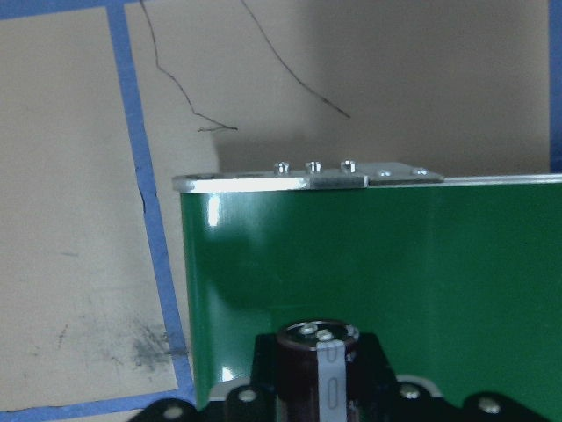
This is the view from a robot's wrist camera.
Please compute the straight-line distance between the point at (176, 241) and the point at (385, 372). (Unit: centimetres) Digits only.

15.8

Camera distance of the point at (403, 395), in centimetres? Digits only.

11.1

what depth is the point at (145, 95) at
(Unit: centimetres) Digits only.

23.1

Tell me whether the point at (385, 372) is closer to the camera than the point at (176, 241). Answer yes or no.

yes

